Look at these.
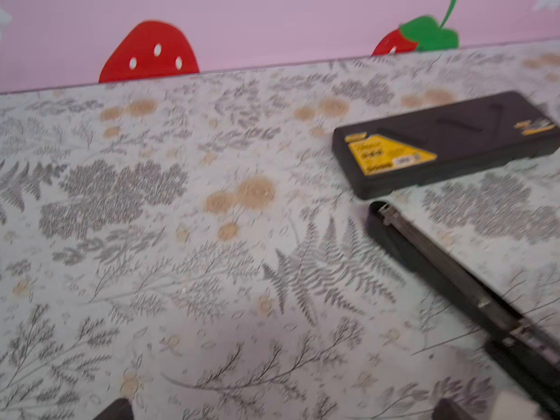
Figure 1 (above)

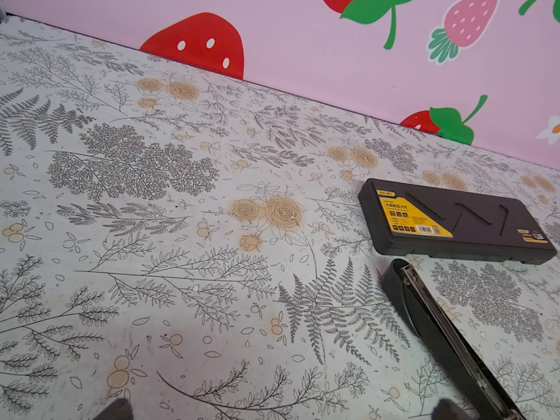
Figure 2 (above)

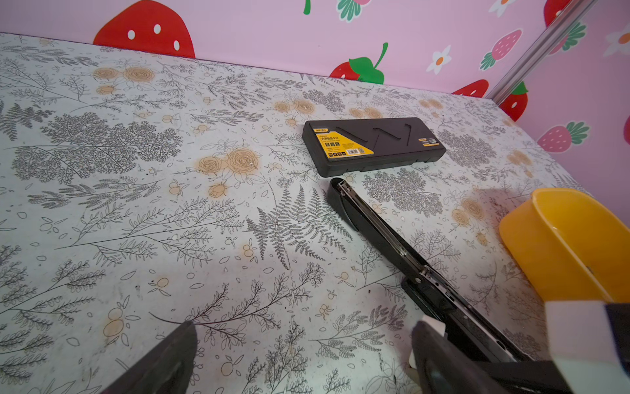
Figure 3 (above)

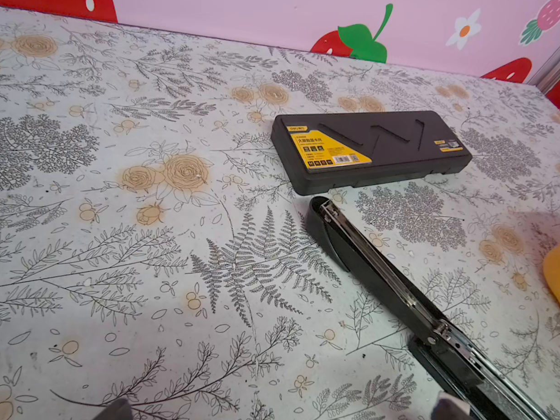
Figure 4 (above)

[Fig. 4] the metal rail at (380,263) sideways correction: 3 inches to the right
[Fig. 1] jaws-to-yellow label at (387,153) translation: 4 inches to the right, 1 inch up, 10 inches forward
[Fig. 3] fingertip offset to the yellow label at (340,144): 2 inches to the right, 1 inch up, 10 inches forward
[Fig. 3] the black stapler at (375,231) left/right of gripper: right
